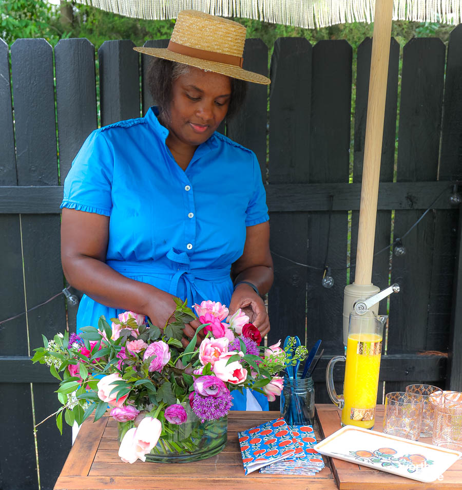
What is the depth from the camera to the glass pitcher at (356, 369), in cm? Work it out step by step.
Opposite edges: (359, 313), (347, 425)
Physical size across the view ≈ 30.0 cm
Apparent size = √((359 − 347)² + (425 − 313)²) = 113 px
Focal length ≈ 520 px
Depth = focal length × physical size / apparent size = 520 × 30.0 / 113 = 138.1 cm
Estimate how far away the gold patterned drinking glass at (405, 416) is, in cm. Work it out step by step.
Opposite edges: (403, 392), (403, 438)
Physical size across the view ≈ 12.0 cm
Apparent size = 438 − 392 = 46 px
Depth = focal length × physical size / apparent size = 520 × 12.0 / 46 = 135.7 cm
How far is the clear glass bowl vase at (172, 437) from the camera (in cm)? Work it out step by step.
Opposite edges: (118, 434), (227, 434)
Physical size across the view ≈ 25.4 cm
Apparent size = 227 − 118 = 109 px
Depth = focal length × physical size / apparent size = 520 × 25.4 / 109 = 121.2 cm
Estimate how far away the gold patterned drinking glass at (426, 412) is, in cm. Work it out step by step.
Opposite edges: (423, 384), (423, 437)
Physical size across the view ≈ 14.5 cm
Apparent size = 437 − 384 = 53 px
Depth = focal length × physical size / apparent size = 520 × 14.5 / 53 = 142.3 cm
